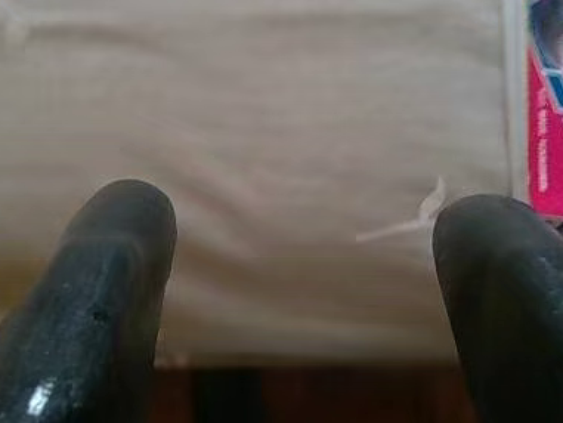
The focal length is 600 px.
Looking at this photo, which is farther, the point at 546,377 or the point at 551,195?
the point at 551,195

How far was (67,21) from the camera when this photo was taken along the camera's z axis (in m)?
0.268

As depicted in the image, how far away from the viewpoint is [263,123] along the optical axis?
10.72 inches

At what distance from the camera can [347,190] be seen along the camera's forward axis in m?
0.273

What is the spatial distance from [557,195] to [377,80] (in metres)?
0.098

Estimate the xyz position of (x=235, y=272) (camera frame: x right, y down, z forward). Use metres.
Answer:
(-0.022, 0.028, 0.273)

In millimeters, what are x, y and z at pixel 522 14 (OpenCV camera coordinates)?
(118, -97, 289)

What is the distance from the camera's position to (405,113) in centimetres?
27.9

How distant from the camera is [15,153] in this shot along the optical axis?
0.258 metres

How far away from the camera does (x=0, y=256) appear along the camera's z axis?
10.25 inches

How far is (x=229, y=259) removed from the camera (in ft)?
0.888

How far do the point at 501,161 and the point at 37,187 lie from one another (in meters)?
0.211

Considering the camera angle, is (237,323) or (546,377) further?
(237,323)

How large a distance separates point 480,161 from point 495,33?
0.065m

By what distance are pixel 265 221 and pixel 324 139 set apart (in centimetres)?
4.6

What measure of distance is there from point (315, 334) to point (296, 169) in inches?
3.22

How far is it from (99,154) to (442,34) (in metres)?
0.171

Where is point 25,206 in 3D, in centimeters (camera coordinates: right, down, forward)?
(-11.3, -0.2, 25.8)

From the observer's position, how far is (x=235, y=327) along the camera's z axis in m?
0.285

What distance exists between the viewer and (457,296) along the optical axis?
0.095 meters

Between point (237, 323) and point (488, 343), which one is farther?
point (237, 323)
